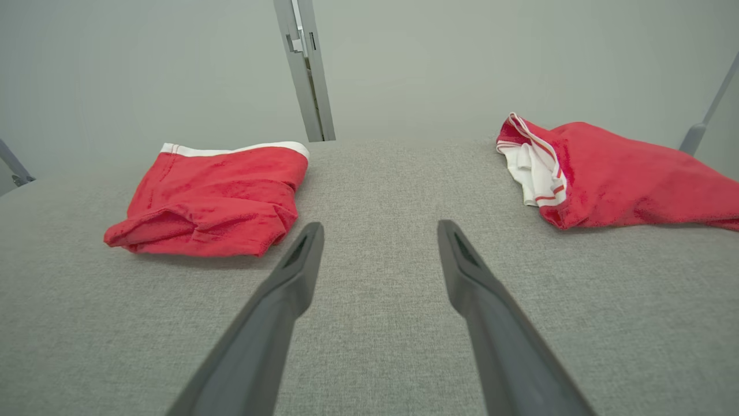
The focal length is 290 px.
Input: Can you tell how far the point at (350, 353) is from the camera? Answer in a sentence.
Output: I'd estimate 7.0 in.
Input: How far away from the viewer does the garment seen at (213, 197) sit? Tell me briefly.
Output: Close to 9.8 in.
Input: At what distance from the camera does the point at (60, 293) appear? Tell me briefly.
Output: Estimated at 9.2 in.
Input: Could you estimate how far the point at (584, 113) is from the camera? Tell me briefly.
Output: Depth: 27.4 in.
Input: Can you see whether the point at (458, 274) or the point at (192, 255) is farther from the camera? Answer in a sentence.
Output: I'd go with the point at (192, 255).
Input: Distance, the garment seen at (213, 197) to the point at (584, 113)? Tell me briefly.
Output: 33.1 in
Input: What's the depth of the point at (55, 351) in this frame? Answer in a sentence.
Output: I'd estimate 7.6 in.
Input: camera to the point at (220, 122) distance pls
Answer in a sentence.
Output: The point at (220, 122) sits about 29.6 in away.
